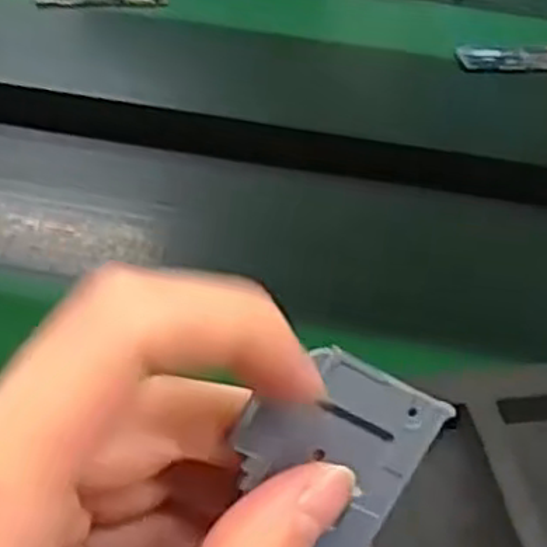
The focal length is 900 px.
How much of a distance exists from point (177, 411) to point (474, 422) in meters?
0.298

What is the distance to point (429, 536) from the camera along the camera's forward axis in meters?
0.405

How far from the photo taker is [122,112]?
2.569ft

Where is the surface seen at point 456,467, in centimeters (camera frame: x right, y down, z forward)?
(8.4, 9.0, 41.9)

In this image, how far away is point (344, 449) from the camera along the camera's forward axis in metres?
0.160

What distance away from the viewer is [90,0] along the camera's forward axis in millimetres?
843

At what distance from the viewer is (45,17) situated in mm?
967

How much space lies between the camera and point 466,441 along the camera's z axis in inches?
16.67

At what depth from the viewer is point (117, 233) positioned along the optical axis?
57.0 cm

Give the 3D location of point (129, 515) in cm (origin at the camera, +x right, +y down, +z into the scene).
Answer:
(-2.6, 4.4, 16.4)

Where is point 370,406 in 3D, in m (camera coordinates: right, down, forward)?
(0.017, 0.023, 0.158)

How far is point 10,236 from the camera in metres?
0.567

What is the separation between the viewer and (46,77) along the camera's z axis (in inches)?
38.89

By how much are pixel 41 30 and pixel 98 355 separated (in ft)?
3.024
